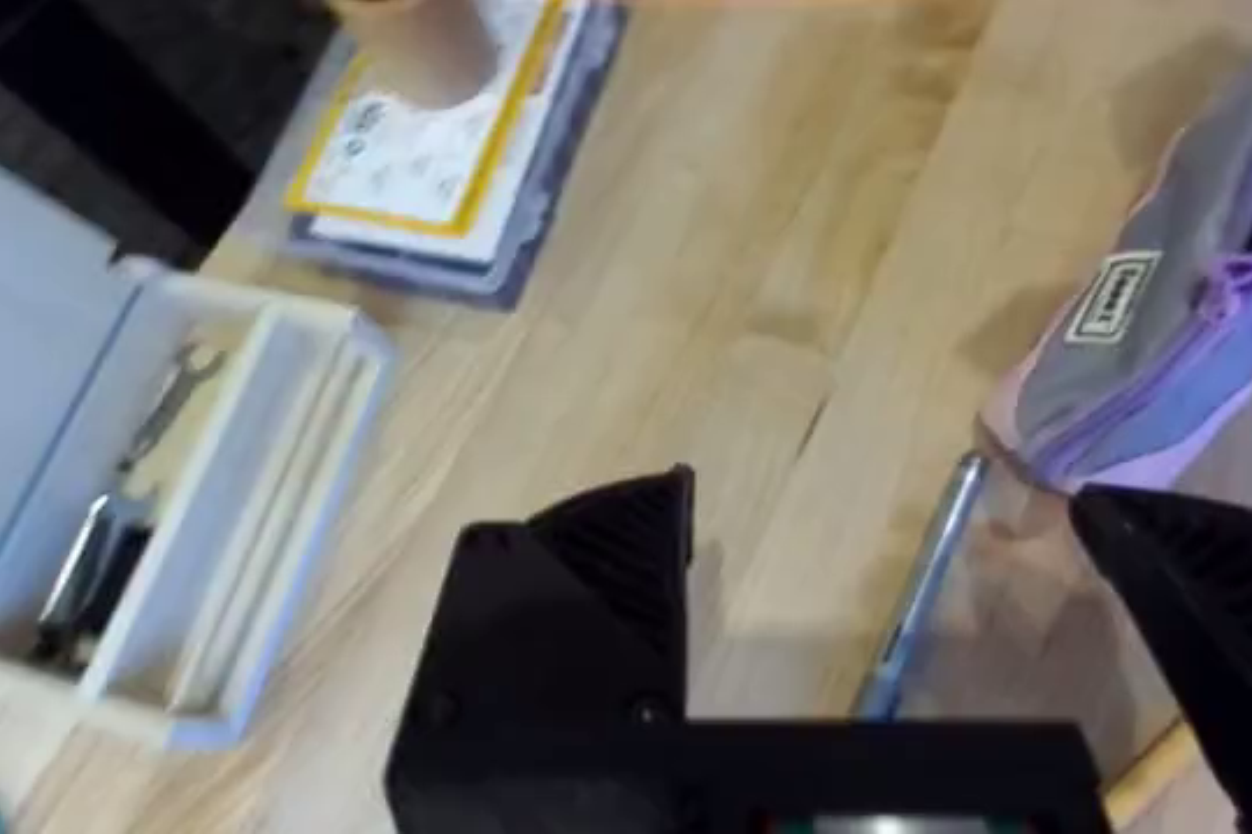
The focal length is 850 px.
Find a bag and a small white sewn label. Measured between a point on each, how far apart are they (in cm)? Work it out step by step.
Bag: at (1183, 349), depth ≈ 26.1 cm
Small white sewn label: at (1106, 307), depth ≈ 30.1 cm
Gap across the image ≈ 1.9 cm
Depth gap = 30.1 - 26.1 = 4.0 cm
Total distance = √(gap across the image² + depth gap²) = √(1.9² + 4.0²) = 4.4 cm
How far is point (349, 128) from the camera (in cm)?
39.7
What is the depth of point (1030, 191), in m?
0.38
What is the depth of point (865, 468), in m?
0.35
